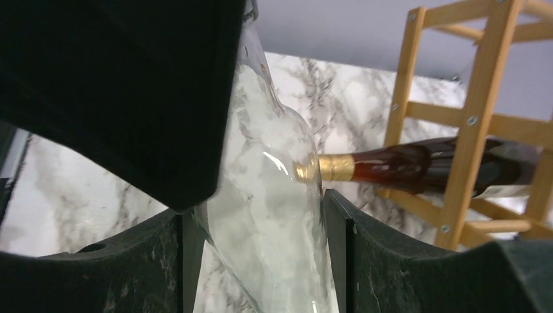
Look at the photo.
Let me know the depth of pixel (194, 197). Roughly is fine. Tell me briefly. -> Close to 65 mm.
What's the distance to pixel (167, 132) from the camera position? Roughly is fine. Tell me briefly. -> Roughly 51 mm from the viewpoint.
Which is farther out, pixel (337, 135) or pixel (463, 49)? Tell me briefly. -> Pixel (463, 49) is the more distant one.
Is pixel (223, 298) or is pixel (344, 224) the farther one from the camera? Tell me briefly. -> Pixel (223, 298) is further.
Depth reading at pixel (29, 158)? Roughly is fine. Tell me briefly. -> That's 270 mm.
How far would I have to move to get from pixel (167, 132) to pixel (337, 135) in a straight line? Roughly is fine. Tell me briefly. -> I get 374 mm.
